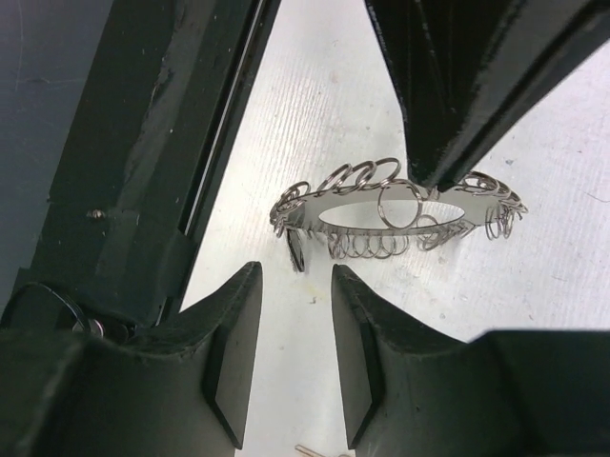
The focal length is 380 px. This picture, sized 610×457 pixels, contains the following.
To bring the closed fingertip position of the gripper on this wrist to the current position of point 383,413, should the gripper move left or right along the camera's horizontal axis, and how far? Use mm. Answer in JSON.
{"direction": "right", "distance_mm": 17}

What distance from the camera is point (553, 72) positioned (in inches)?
3.89

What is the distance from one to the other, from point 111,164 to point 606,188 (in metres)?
0.409

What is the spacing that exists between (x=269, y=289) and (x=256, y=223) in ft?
0.186

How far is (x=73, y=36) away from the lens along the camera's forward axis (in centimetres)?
35.5

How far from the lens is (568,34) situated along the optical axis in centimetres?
8.7

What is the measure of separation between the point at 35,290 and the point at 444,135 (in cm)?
37.0

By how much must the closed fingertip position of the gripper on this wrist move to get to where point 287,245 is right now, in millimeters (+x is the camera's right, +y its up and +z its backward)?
(-10, 4, -158)

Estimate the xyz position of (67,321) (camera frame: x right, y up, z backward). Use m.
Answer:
(-0.206, -0.082, -0.325)

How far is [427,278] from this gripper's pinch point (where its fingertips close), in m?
0.178

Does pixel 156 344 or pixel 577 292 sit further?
pixel 577 292

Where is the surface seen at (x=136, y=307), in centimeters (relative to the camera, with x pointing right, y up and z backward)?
(-14.6, -7.0, -32.8)

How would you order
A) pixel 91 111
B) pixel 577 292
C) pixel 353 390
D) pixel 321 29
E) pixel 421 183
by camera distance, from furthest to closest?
pixel 91 111 → pixel 321 29 → pixel 577 292 → pixel 421 183 → pixel 353 390

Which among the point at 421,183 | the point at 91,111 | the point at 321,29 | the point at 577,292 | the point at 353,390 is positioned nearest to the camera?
the point at 353,390

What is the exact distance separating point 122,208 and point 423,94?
0.956 feet

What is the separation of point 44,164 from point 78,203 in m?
0.054

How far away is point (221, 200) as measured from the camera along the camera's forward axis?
0.324 meters

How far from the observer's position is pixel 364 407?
0.261 feet

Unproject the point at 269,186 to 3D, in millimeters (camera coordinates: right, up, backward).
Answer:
(-29, 35, -318)

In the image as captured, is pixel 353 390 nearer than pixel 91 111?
Yes

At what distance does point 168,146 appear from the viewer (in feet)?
1.094

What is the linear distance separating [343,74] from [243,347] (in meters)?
0.270

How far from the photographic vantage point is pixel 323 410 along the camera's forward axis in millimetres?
297

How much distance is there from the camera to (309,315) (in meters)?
0.305

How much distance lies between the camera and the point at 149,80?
340mm

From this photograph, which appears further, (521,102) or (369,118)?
(369,118)

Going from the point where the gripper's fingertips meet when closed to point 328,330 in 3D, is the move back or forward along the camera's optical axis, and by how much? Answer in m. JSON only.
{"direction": "forward", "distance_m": 0.152}
